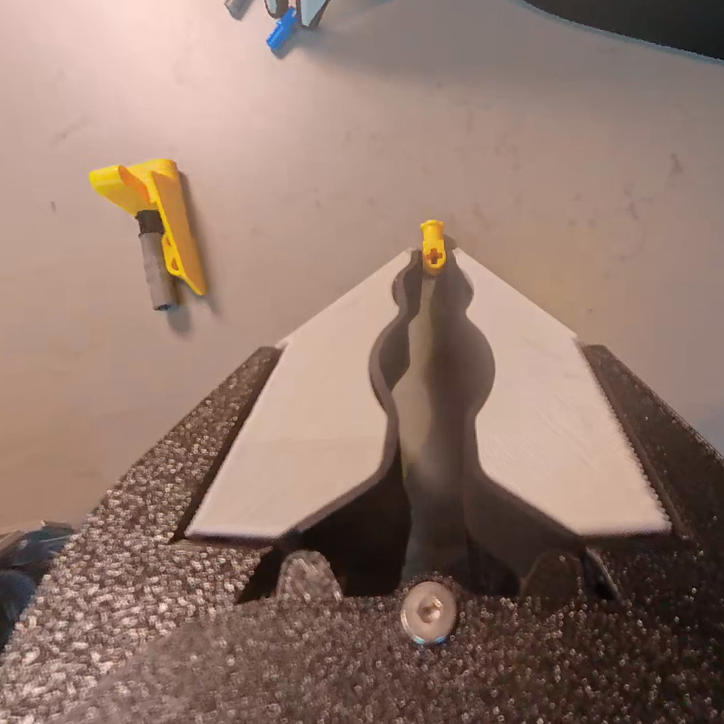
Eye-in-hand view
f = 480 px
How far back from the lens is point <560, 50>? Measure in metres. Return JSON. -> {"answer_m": 0.148}
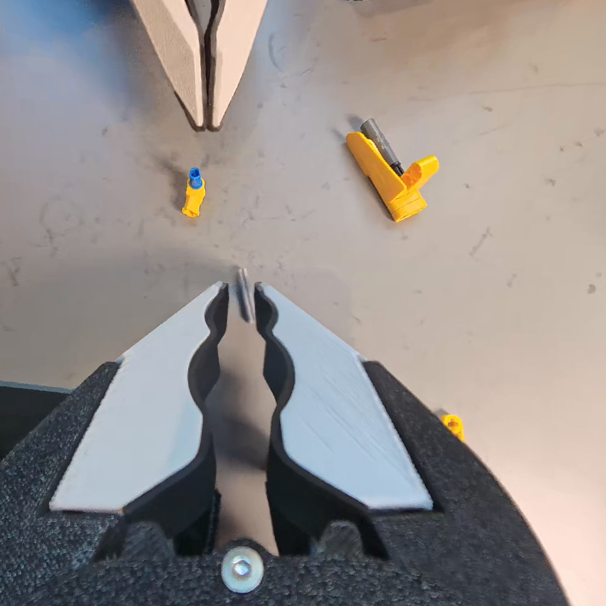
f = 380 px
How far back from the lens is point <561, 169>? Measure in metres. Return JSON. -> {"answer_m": 0.211}
